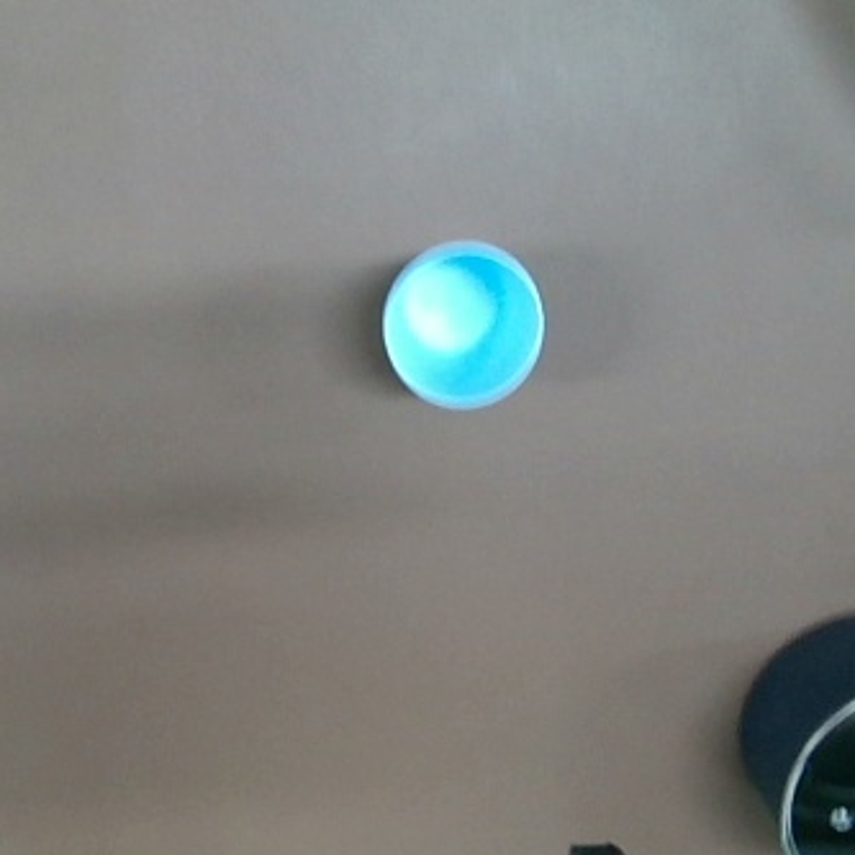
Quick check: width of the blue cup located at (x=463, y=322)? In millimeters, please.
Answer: About 82 mm across.
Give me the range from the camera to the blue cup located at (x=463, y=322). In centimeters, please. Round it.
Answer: That's 54 cm.
